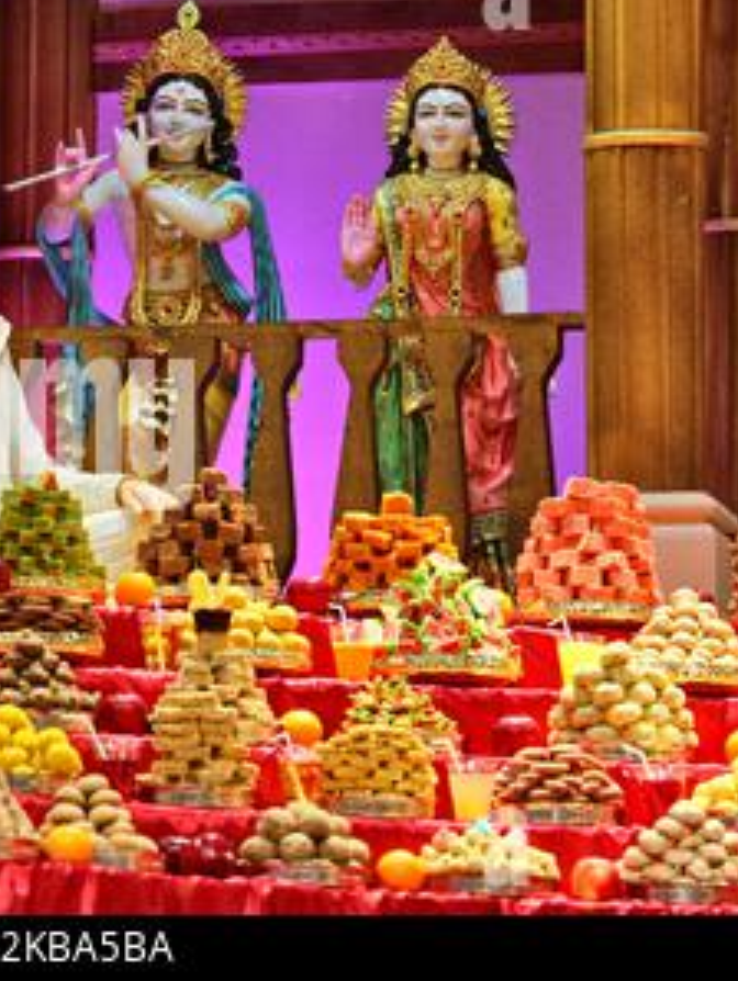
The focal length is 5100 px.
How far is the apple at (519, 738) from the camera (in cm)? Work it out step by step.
Endpoints: (490, 736), (542, 736)
Real span ≈ 10.5 cm
Span in the image = 542 − 490 = 52 px
Distance from the camera = focal length × real span ÷ span in the image = 5100 × 10.5 ÷ 52 = 1029.8 cm
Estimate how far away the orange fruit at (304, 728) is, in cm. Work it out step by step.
Endpoints: (281, 726), (323, 726)
Real span ≈ 8.6 cm
Span in the image = 323 − 281 = 42 px
Distance from the camera = focal length × real span ÷ span in the image = 5100 × 8.6 ÷ 42 = 1044.3 cm
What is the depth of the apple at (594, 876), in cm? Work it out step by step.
Endpoints: (568, 880), (619, 880)
Real span ≈ 9.2 cm
Span in the image = 619 − 568 = 51 px
Distance from the camera = focal length × real span ÷ span in the image = 5100 × 9.2 ÷ 51 = 920.0 cm
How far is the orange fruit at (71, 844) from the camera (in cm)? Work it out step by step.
Endpoints: (40, 844), (96, 844)
Real span ≈ 9.9 cm
Span in the image = 96 − 40 = 56 px
Distance from the camera = focal length × real span ÷ span in the image = 5100 × 9.9 ÷ 56 = 901.6 cm
